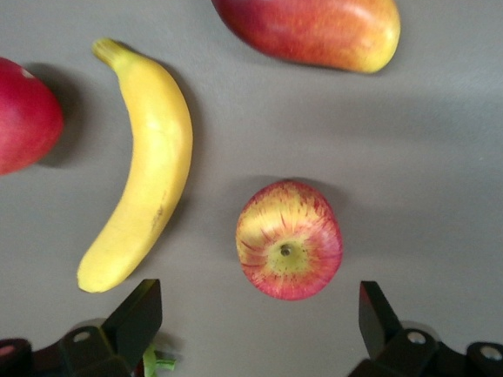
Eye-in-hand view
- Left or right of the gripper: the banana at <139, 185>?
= left
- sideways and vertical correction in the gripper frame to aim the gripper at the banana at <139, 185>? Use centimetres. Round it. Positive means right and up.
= -8, 5
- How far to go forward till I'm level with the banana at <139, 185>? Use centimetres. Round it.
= 7
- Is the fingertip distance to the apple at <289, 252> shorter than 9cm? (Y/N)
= Y.
